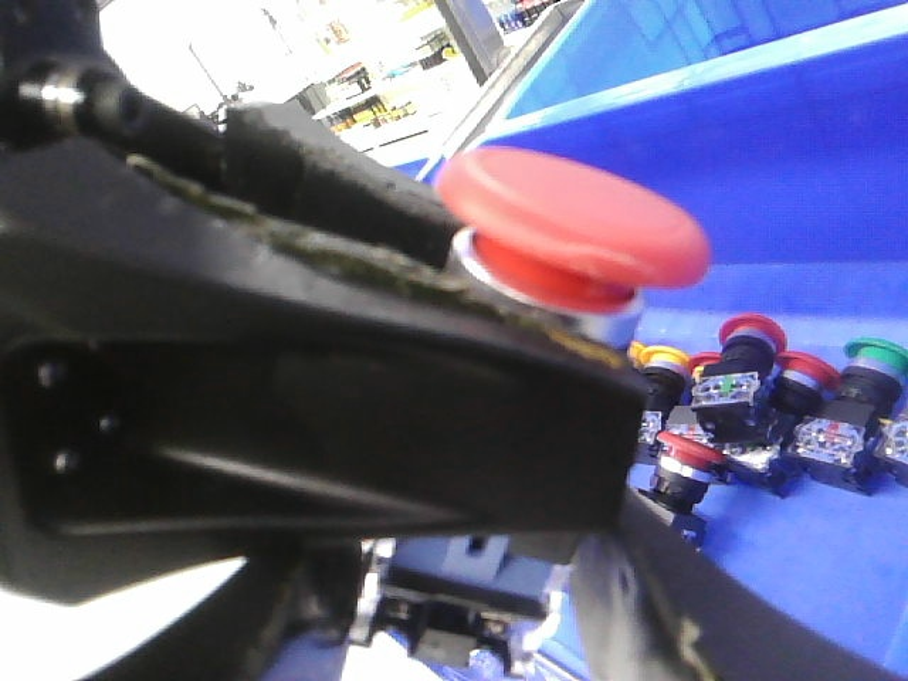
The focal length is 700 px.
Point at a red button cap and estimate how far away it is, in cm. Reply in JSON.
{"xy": [572, 234], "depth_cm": 8.8}
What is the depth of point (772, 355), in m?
0.403
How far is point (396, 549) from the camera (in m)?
0.086
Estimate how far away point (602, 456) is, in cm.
8.2
